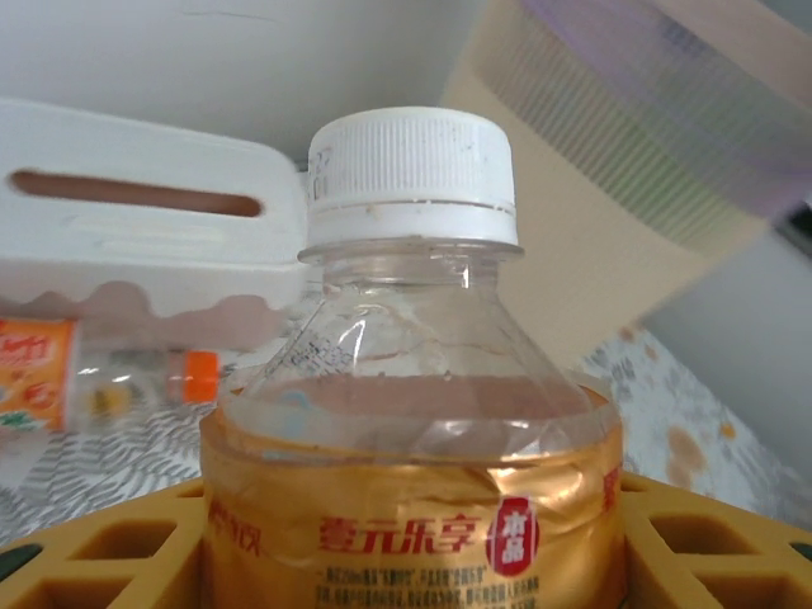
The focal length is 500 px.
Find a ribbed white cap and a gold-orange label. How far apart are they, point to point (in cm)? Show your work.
Ribbed white cap: pixel (414, 179), depth ≈ 7.4 cm
Gold-orange label: pixel (382, 527), depth ≈ 5.2 cm
Difference across the image ≈ 4.2 cm
Depth difference = 7.4 − 5.2 = 2.2 cm
Total distance = √(difference across the image² + depth difference²) = √(4.2² + 2.2²) = 4.7 cm
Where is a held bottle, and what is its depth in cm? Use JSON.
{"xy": [414, 418], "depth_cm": 5.8}
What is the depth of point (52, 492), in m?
0.251
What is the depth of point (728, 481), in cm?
48.2
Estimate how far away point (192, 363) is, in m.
0.279
